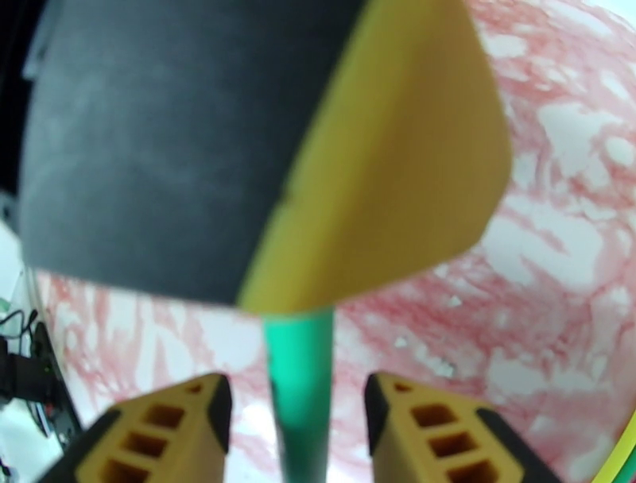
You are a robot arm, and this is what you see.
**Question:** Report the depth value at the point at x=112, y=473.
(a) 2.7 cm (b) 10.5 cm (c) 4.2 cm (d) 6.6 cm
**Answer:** c

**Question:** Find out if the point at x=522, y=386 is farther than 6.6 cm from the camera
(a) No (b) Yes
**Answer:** b

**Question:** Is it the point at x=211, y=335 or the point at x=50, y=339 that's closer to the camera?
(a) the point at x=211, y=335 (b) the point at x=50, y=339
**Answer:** a

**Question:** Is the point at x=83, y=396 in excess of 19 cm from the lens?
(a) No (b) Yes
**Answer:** b

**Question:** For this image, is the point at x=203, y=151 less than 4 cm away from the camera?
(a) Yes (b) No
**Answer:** a

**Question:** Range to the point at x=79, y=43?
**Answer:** 1.9 cm

